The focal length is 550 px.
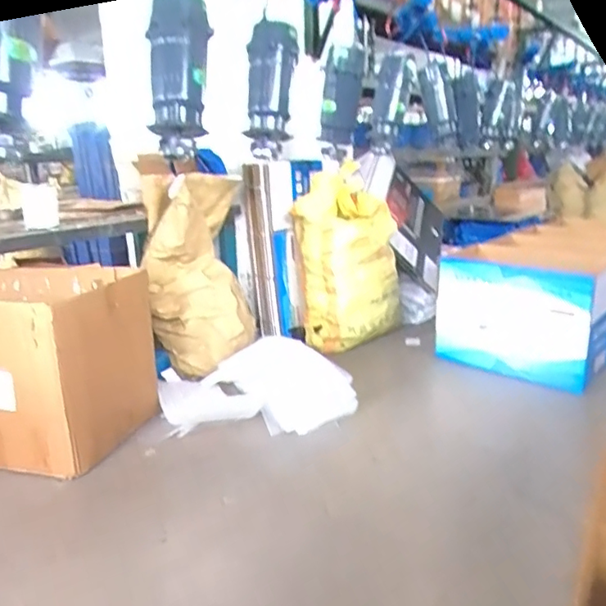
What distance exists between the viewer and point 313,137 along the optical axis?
1974 mm

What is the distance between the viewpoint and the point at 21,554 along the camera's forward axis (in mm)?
1081

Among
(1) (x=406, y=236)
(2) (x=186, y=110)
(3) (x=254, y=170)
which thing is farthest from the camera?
(1) (x=406, y=236)

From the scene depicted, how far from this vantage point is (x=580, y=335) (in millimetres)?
1660

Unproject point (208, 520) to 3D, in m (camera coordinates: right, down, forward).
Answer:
(-0.202, 0.464, 1.183)

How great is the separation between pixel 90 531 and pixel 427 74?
2.189m

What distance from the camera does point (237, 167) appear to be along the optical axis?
2306mm

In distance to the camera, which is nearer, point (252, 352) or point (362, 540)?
point (362, 540)

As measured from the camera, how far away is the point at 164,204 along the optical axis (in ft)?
5.754

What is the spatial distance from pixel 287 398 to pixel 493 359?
0.751m

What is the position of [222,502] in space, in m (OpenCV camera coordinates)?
(-0.181, 0.448, 1.245)

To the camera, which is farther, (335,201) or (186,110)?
(335,201)

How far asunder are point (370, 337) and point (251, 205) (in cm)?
68.9

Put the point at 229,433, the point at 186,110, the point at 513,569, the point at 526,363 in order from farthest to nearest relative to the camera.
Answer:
the point at 526,363 → the point at 229,433 → the point at 186,110 → the point at 513,569

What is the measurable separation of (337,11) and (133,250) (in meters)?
1.154

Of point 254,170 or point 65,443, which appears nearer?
point 65,443

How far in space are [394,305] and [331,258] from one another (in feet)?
1.097

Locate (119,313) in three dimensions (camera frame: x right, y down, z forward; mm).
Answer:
(-512, 28, 1543)

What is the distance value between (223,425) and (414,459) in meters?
0.518

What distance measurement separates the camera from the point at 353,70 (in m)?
1.857

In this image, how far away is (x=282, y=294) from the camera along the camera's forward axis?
2241mm

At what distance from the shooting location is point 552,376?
1757mm

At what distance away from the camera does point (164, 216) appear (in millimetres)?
1763
